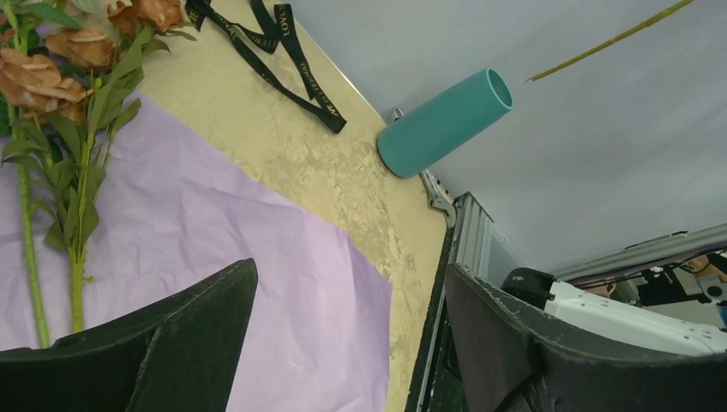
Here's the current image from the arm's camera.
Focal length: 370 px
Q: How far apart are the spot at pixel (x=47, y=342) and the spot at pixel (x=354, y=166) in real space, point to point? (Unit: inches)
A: 16
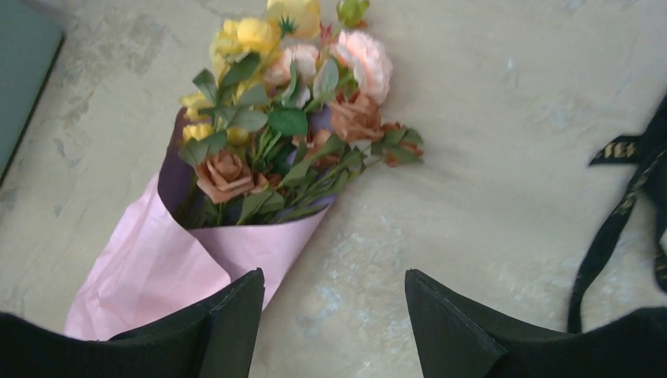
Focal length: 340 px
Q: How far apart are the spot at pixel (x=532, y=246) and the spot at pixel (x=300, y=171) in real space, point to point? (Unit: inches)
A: 8
